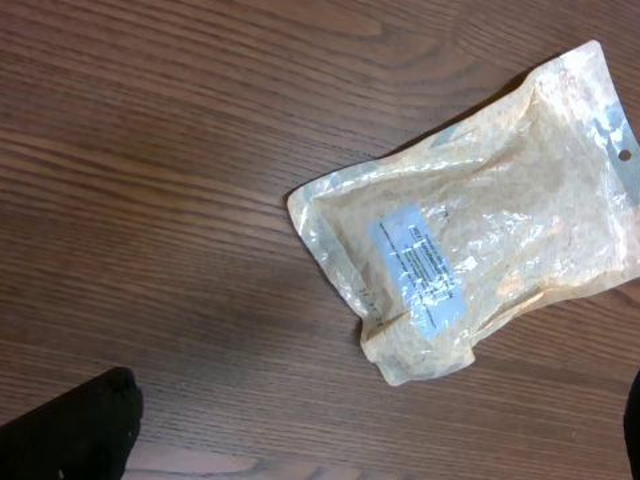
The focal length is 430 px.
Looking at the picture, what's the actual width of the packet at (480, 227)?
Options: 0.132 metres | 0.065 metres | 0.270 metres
0.132 metres
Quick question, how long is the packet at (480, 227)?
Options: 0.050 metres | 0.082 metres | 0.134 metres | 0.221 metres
0.221 metres
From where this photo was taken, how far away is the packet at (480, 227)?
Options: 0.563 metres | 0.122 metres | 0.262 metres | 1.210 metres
0.262 metres
